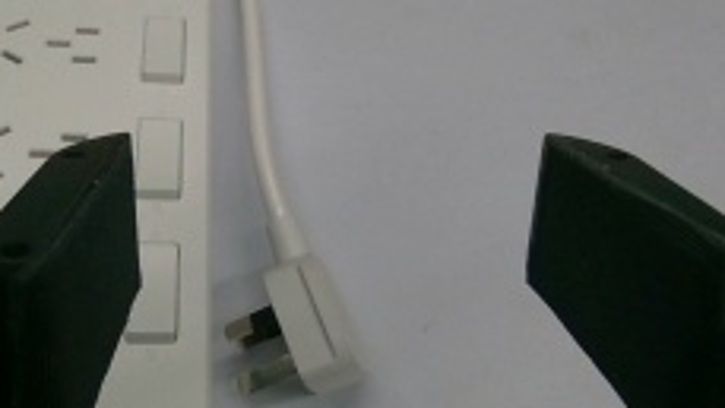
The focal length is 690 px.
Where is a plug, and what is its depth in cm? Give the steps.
Position in the image: (305, 317)
Edges: (273, 269), (302, 385)
Apparent size = √((302 − 273)² + (385 − 269)²) = 120 px
Physical size ≈ 3.3 cm
Depth = focal length × physical size / apparent size = 690 × 3.3 / 120 = 19.0 cm
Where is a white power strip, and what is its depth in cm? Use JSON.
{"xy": [80, 52], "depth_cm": 23.2}
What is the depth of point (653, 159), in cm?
27.6
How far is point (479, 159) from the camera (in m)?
0.26
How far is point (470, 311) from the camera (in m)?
0.23
